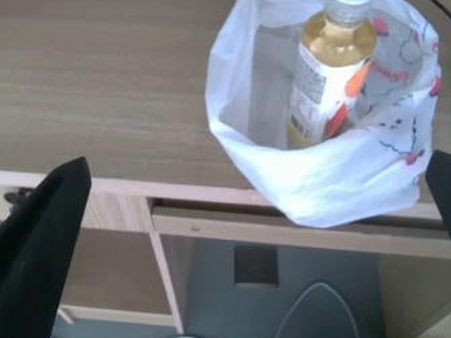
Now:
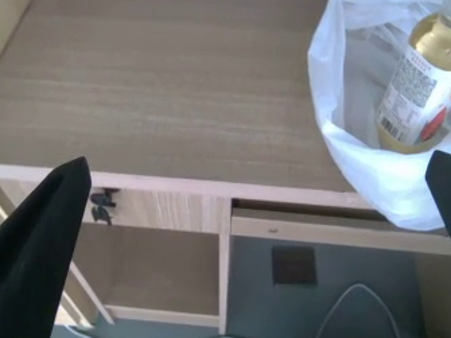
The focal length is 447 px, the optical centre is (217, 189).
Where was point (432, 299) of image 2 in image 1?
[390, 297]
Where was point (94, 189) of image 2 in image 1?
[7, 188]
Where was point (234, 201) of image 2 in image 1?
[154, 200]
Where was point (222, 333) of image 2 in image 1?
[181, 332]
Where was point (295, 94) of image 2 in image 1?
hidden
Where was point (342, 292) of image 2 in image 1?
[302, 291]
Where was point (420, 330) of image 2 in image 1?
[378, 328]
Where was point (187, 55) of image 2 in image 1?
[110, 55]
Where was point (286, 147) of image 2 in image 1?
[195, 145]
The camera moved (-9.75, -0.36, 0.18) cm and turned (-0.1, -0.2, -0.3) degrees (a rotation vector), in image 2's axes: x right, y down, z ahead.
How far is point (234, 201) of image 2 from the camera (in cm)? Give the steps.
Match in image 1: (154, 200)
Lens distortion: small
Without the rotation = (154, 200) rotated by (0.1, 0.2, 0.3) degrees = (156, 199)
Parallax in x = 156 - 234 = -78 px
Pixels from centre = 156 - 217 = -61 px
Depth = (focal length * move right - pixels from centre * move ahead) / parallax = (447 * (-9.75) - (-61) * 0.18) / (-78) = (-4358.25 - (-10.98)) / (-78) = -4347.27 / (-78) = 55.7 cm
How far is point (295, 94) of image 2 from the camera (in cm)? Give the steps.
Match in image 1: hidden, so can't triangulate
Estimated depth ≈ 54.0 cm
